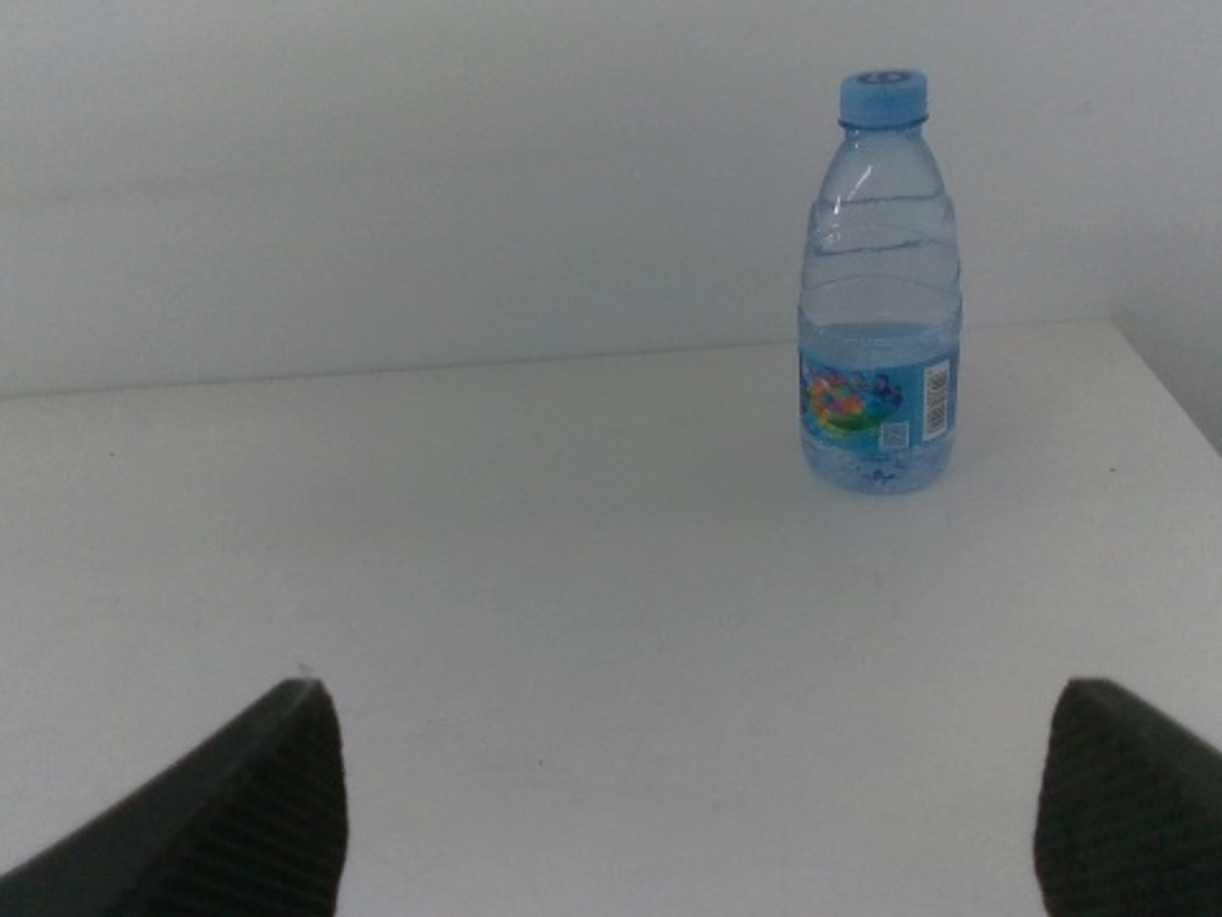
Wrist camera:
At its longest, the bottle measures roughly 0.165 meters.
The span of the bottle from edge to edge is 0.061 meters.
